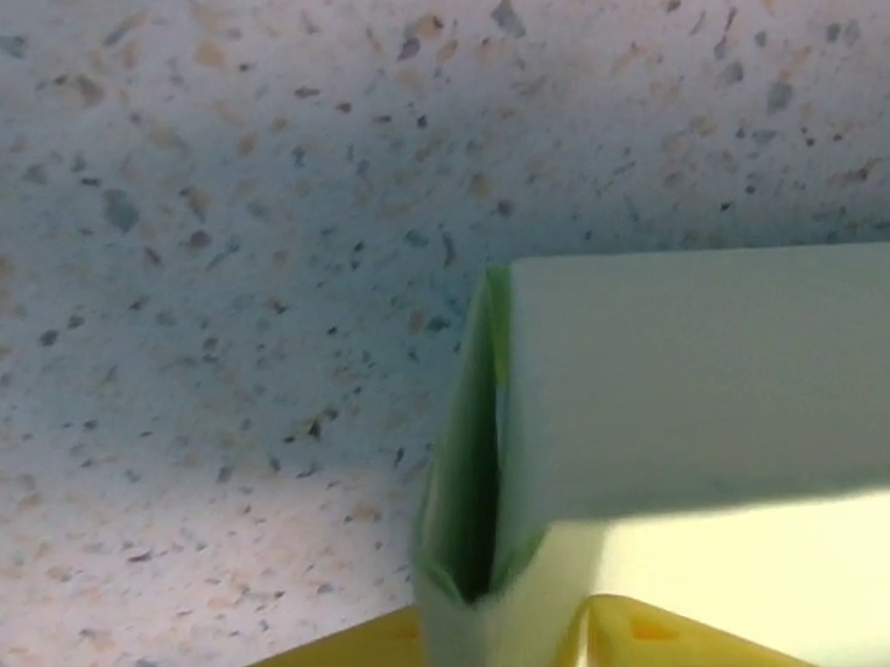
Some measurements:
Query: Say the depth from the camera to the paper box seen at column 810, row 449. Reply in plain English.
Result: In this image, the depth of the paper box seen at column 810, row 449 is roughly 0.064 metres.
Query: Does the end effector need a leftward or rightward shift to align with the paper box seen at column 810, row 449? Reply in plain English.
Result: In this image, the paper box seen at column 810, row 449 sits on the gripper's right.
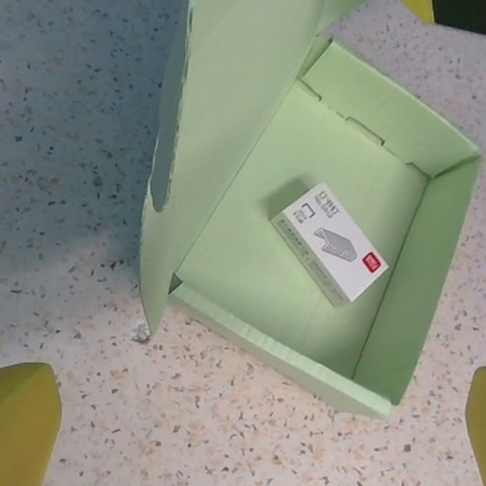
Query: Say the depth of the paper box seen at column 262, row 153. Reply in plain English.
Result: In this image, the depth of the paper box seen at column 262, row 153 is roughly 0.275 metres.
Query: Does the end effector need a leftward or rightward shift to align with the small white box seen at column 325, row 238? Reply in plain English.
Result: In this image, the small white box seen at column 325, row 238 sits on the gripper's right.
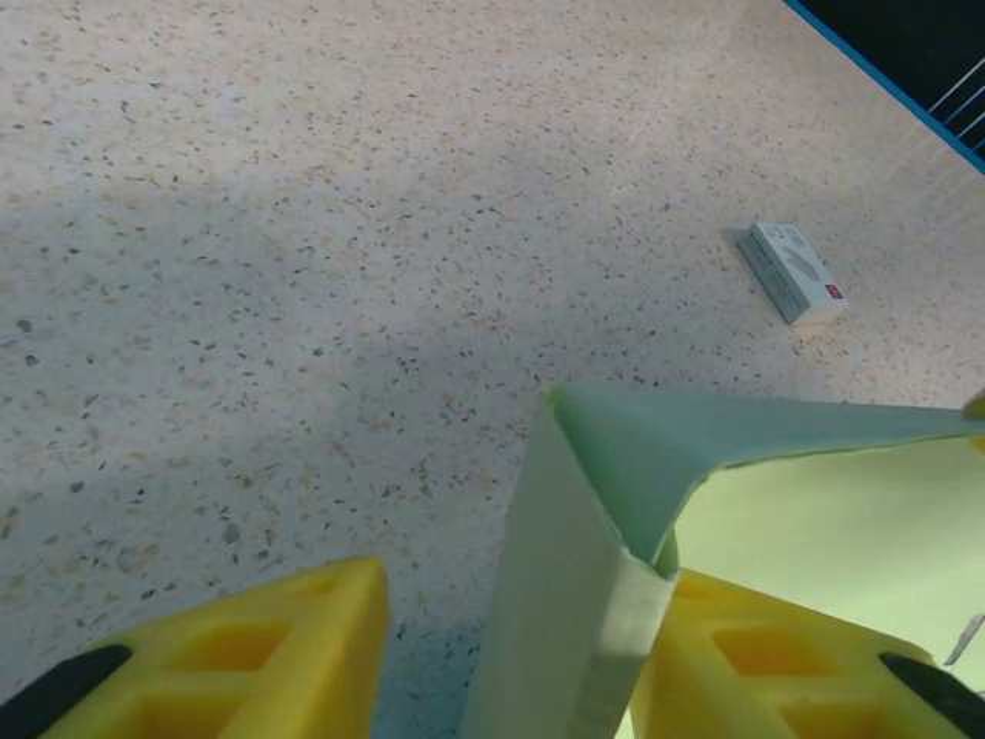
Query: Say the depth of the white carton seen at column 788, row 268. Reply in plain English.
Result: In this image, the depth of the white carton seen at column 788, row 268 is roughly 0.290 metres.
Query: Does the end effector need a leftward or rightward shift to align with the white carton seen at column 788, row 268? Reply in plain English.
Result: In this image, the white carton seen at column 788, row 268 sits on the gripper's right.
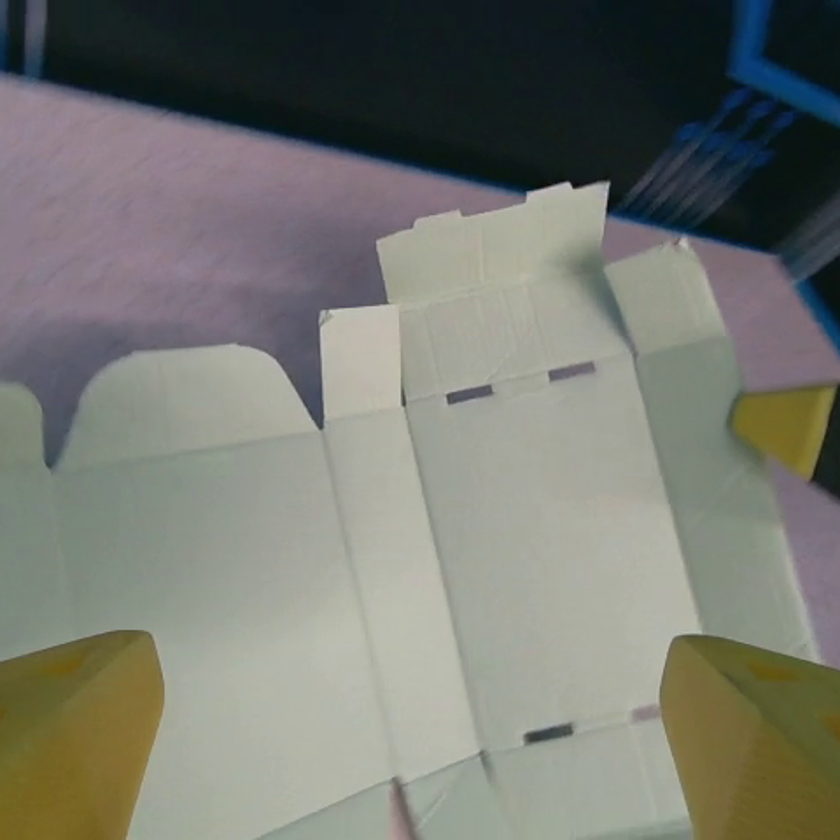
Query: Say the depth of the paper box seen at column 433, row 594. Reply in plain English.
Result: In this image, the depth of the paper box seen at column 433, row 594 is roughly 0.284 metres.
